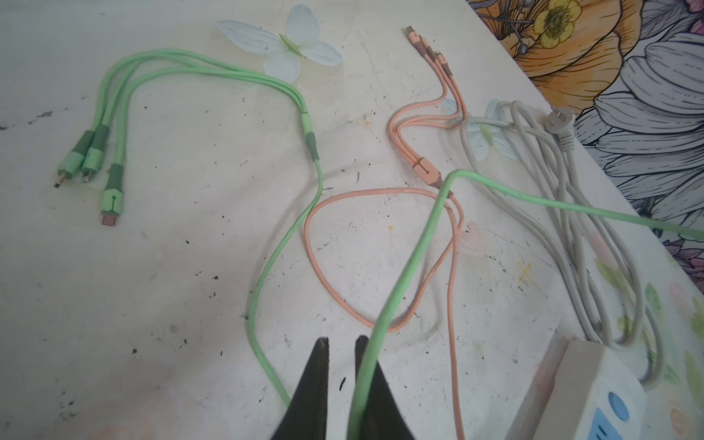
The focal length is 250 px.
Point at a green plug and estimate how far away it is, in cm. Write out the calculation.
Pixel: (111, 204)
Endpoints: (109, 225), (116, 164)
Apparent size = √((116 - 109)² + (225 - 164)²) = 61 px
Real size ≈ 3.8 cm
Distance from the camera = focal length · real size / apparent size = 250 · 3.8 / 61 = 15.6 cm
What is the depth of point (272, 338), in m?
0.159
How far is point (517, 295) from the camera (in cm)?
23.2
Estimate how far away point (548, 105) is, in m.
0.369
